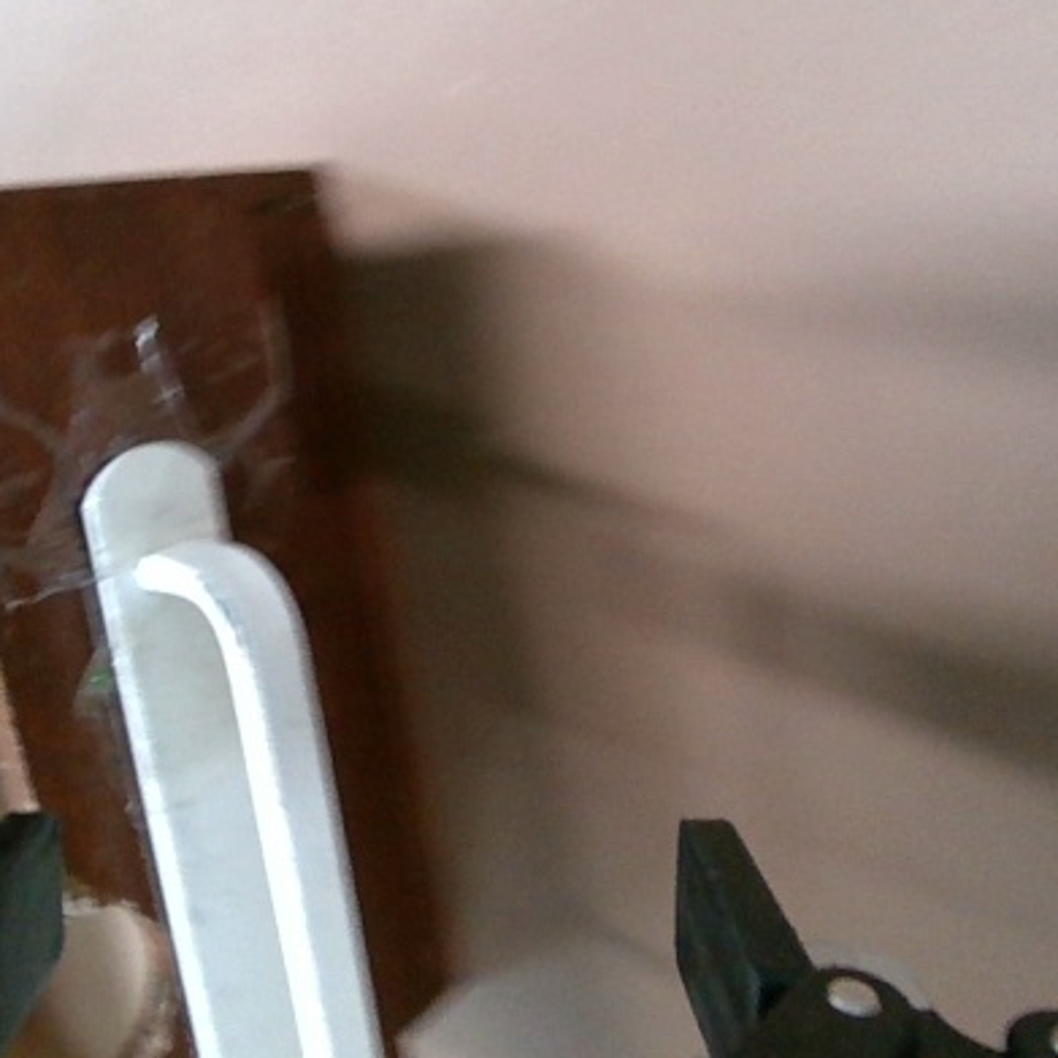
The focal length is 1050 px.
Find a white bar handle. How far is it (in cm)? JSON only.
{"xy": [228, 810], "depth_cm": 28.9}
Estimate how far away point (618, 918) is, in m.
0.407
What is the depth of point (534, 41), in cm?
32.0
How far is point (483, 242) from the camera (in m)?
0.355
